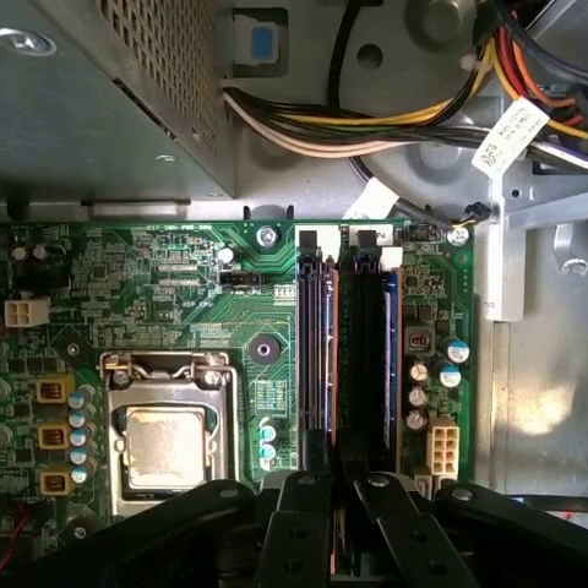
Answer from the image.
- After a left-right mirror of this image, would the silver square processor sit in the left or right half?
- Right
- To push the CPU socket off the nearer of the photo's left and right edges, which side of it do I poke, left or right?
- Right
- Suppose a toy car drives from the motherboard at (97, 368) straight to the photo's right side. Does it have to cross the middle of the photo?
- Yes
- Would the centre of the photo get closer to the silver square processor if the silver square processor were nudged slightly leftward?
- No
